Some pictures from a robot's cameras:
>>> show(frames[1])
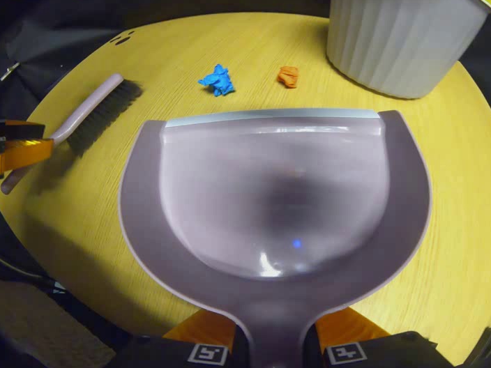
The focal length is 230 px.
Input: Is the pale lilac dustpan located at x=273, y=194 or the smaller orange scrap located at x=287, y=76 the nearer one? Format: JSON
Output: {"estimate": "pale lilac dustpan"}
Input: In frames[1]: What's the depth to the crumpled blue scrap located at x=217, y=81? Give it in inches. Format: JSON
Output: {"estimate_in": 10.1}
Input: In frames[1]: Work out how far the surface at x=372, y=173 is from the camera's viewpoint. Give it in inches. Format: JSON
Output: {"estimate_in": 5.9}
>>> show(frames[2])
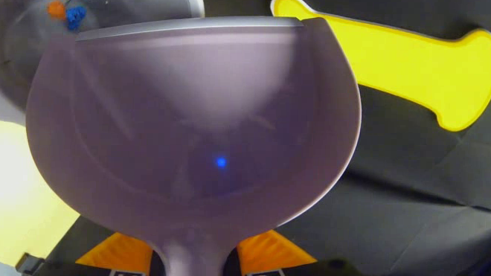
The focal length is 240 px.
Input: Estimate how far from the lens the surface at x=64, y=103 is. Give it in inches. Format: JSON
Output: {"estimate_in": 5.2}
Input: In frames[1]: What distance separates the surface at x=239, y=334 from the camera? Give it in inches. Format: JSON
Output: {"estimate_in": 3.3}
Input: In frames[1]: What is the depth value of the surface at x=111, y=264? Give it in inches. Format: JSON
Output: {"estimate_in": 8.0}
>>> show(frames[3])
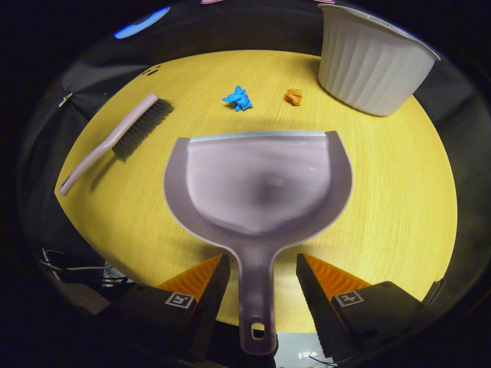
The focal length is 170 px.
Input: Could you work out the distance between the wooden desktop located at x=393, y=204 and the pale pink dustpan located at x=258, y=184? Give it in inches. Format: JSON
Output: {"estimate_in": 7.6}
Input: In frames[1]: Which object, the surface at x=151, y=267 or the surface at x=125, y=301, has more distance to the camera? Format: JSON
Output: {"estimate": "surface at x=125, y=301"}
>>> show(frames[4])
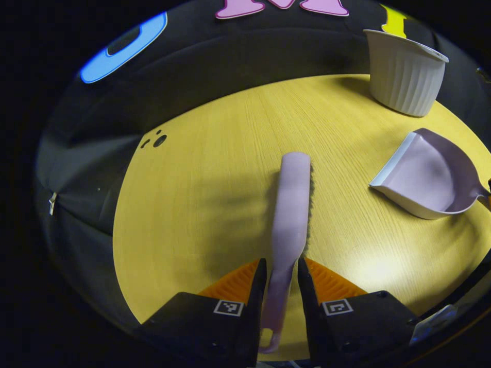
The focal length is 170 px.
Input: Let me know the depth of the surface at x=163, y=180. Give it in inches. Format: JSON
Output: {"estimate_in": 12.6}
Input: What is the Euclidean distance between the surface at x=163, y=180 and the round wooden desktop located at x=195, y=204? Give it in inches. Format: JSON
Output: {"estimate_in": 4.8}
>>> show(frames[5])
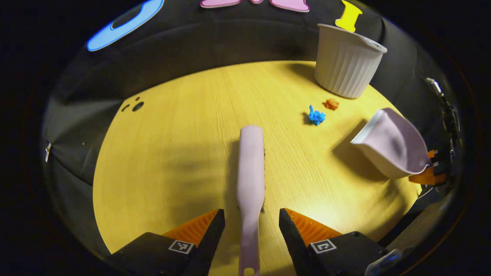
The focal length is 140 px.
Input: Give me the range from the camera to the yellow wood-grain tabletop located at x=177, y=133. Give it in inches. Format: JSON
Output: {"estimate_in": 11.2}
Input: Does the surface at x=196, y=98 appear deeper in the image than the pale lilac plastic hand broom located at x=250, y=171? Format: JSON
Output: {"estimate": true}
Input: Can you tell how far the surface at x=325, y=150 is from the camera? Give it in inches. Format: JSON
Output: {"estimate_in": 9.3}
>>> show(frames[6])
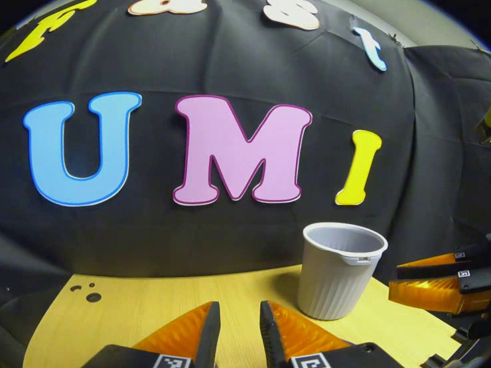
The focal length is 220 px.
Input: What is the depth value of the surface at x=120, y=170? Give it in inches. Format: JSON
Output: {"estimate_in": 15.8}
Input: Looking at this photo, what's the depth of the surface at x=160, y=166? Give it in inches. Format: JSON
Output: {"estimate_in": 17.0}
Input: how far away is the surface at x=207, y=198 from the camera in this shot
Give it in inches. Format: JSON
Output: {"estimate_in": 18.9}
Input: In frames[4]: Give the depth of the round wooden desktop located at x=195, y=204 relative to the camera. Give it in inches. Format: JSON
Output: {"estimate_in": 10.2}
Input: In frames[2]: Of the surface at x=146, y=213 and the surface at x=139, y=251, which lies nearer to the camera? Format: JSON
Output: {"estimate": "surface at x=139, y=251"}
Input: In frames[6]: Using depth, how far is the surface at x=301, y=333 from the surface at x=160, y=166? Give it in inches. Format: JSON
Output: {"estimate_in": 17.0}
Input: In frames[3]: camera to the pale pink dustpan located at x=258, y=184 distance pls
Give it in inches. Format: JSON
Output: {"estimate_in": 7.4}
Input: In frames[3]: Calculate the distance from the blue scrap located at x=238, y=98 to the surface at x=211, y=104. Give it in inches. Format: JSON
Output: {"estimate_in": 2.6}
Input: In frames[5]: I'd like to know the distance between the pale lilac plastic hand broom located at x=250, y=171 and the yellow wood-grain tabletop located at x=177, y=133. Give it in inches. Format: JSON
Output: {"estimate_in": 8.1}
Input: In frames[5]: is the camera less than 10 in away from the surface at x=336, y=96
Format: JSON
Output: {"estimate": false}
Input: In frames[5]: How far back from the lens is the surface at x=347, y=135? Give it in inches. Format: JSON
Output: {"estimate_in": 10.0}
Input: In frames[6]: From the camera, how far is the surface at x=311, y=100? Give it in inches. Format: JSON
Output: {"estimate_in": 18.9}
